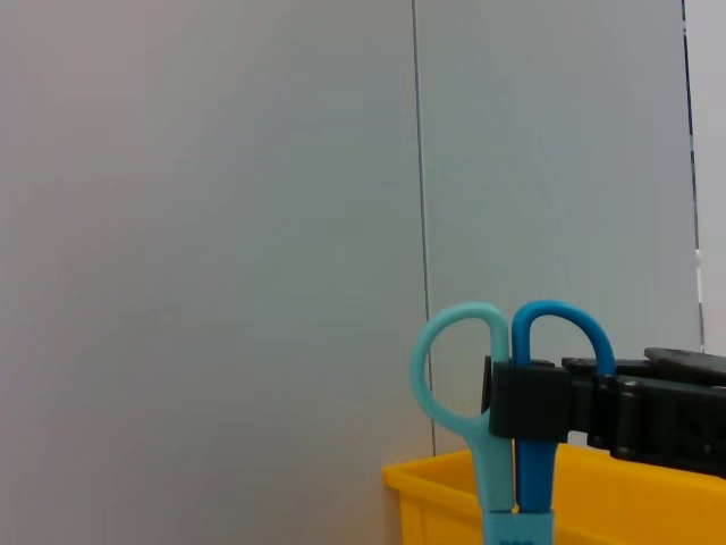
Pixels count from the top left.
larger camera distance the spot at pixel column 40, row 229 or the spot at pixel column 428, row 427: spot at pixel column 428, row 427
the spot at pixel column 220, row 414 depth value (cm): 39
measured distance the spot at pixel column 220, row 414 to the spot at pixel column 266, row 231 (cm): 11
